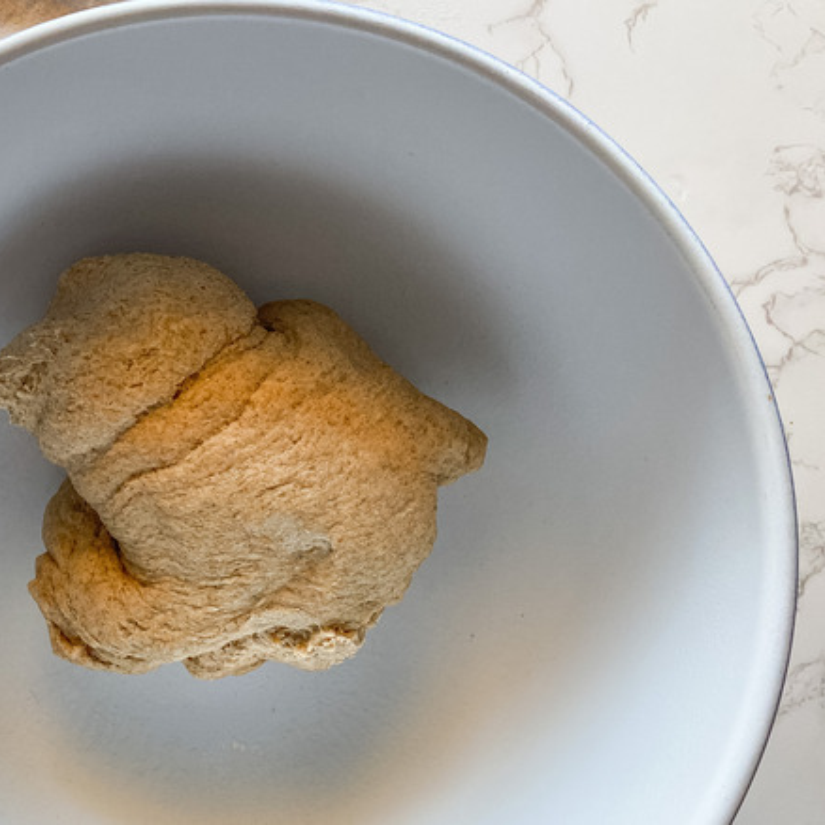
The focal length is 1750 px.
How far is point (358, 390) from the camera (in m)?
0.49
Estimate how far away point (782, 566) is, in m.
0.44
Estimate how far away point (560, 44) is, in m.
0.54
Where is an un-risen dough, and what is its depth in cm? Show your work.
Location: (219, 469)
Edges: (8, 345), (407, 582)
Apparent size = √((407 - 8)² + (582 - 345)²) = 464 px
True size ≈ 13.0 cm
Depth = focal length × true size / apparent size = 1750 × 13.0 / 464 = 49.0 cm
